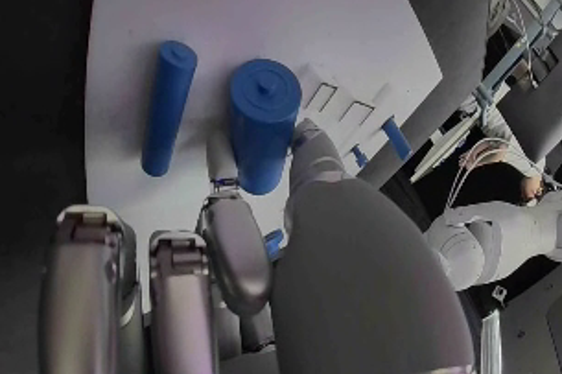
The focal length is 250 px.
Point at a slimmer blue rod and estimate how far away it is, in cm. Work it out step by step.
Location: (166, 107)
Opposite edges: (153, 176), (180, 42)
Size in the image = sqrt((180 - 153)^2 + (176 - 42)^2) = 137 px
Actual size ≈ 5.0 cm
Depth = focal length * actual size / size in the image = 250 * 5.0 / 137 = 9.1 cm
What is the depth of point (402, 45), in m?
0.18
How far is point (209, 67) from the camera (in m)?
0.10
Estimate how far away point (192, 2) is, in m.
0.07
